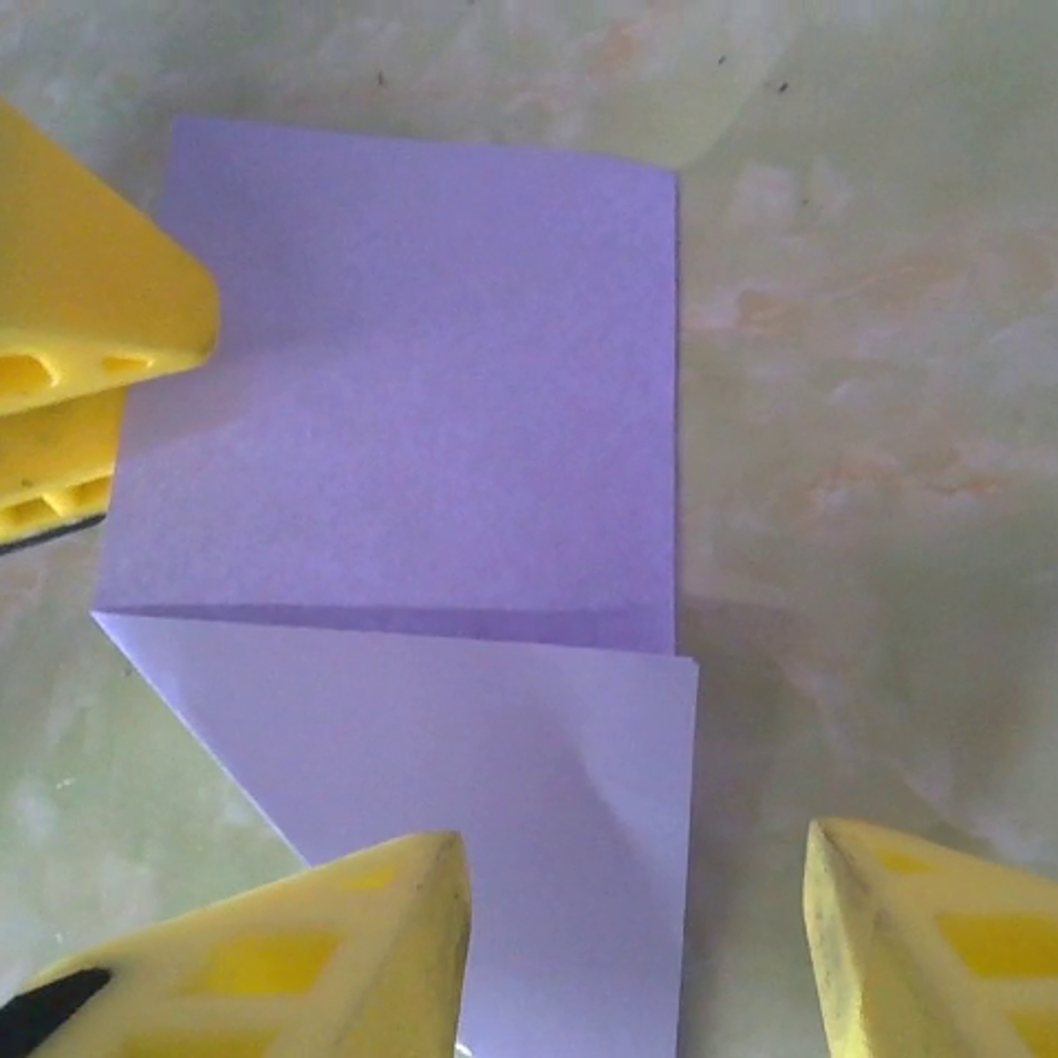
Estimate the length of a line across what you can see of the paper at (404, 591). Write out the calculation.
True size ≈ 9.9 cm
Edge pixels: (103, 575), (673, 606)
Size in pixels = √((673 - 103)² + (606 - 575)²) = 571 px
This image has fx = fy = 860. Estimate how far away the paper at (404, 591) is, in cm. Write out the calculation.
Distance from the camera = focal length · true size / size in pixels = 860 · 9.9 / 571 = 14.9 cm
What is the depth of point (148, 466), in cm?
15.0
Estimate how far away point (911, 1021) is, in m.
0.062
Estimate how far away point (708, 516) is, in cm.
16.3
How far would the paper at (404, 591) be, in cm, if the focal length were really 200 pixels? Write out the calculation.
Distance from the camera = focal length · true size / size in pixels = 200 · 9.9 / 571 = 3.5 cm
